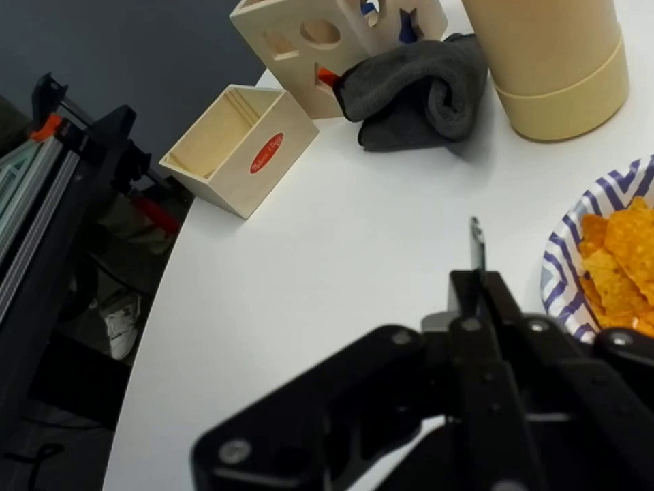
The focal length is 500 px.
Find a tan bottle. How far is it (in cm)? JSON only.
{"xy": [552, 39], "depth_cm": 31.7}
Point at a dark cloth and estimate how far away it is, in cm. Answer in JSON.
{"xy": [413, 89], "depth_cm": 42.4}
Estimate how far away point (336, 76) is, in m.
0.512
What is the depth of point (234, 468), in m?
0.081
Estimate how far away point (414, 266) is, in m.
0.387
